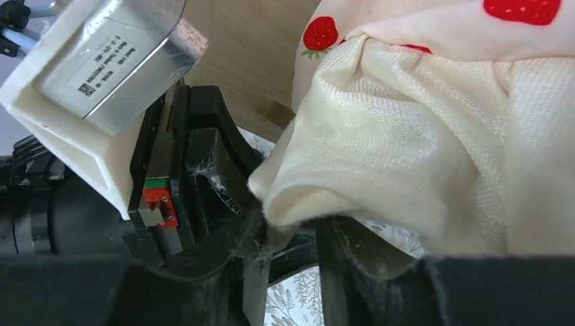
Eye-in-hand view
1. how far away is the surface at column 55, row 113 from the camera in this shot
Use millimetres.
89 mm.
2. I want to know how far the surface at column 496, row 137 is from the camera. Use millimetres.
About 91 mm.
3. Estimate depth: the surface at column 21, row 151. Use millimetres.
Depth: 149 mm.
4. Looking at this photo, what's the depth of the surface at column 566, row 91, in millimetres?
The depth is 82 mm.
